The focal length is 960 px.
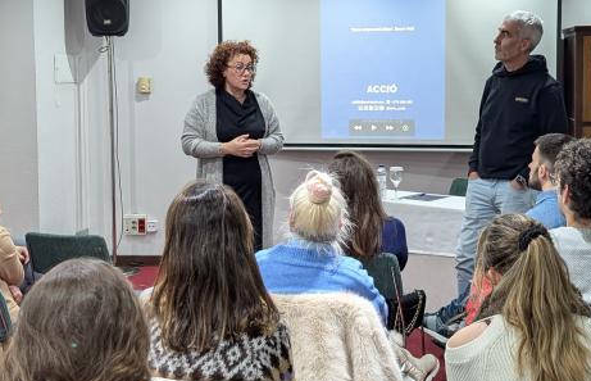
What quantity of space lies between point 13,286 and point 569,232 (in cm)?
214

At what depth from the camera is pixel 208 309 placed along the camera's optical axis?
2.10 m

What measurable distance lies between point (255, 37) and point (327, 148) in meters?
1.08

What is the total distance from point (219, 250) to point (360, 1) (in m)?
5.78

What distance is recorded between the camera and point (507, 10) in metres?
7.51

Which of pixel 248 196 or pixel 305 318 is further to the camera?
pixel 248 196

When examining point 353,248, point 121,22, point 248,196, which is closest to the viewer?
point 353,248

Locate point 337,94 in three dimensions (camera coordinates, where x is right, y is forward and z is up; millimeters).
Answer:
(344, 7809, 786)

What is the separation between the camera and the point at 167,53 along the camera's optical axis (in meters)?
7.95

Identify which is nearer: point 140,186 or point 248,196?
point 248,196

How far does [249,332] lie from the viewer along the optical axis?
6.87ft

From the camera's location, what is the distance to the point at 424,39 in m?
7.62

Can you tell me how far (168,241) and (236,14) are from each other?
5.79m

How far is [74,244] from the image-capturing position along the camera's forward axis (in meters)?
4.12

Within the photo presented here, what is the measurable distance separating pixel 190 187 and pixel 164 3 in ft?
18.9

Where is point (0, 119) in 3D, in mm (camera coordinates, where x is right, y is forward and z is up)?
(-2240, 7272, 538)

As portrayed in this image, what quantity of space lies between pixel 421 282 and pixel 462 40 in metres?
2.70

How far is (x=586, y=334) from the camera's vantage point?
7.48 ft

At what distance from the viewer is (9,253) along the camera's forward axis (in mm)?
3710

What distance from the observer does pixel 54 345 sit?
53.0 inches

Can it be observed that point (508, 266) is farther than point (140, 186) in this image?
No

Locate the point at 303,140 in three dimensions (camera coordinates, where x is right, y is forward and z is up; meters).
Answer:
(0.06, 7.95, 0.42)

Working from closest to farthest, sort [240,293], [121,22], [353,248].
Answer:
[240,293] < [353,248] < [121,22]
